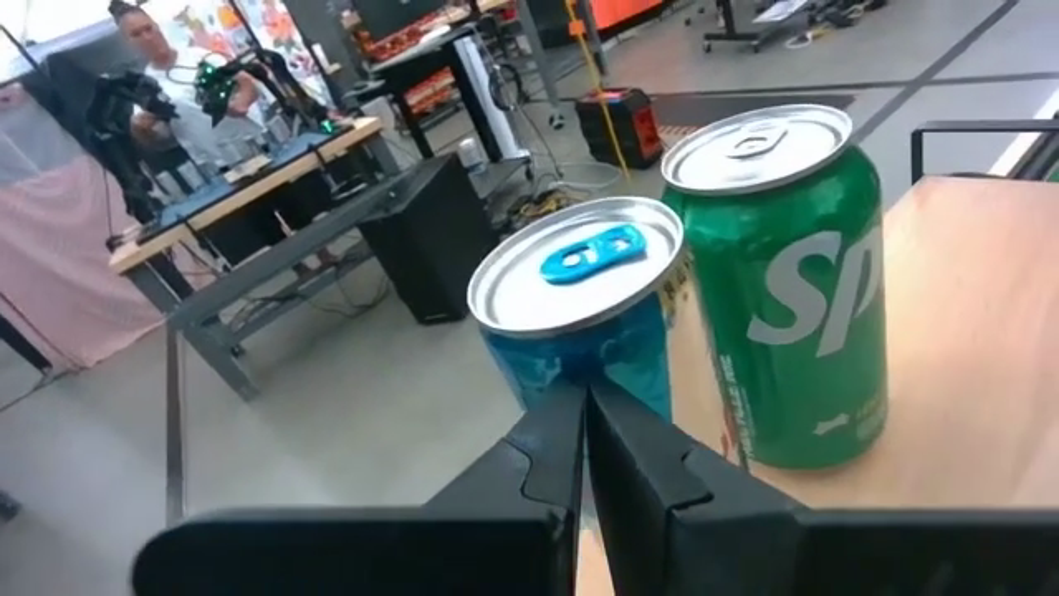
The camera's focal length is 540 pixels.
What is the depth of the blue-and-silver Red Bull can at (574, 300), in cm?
11.6
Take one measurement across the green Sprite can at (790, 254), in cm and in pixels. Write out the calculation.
True span ≈ 12.4 cm
Opposite edges: (748, 114), (851, 458)
Span in pixels = √((851 - 748)² + (458 - 114)²) = 359 px
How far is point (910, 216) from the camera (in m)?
0.297
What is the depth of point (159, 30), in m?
2.443
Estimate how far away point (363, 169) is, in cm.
270.0
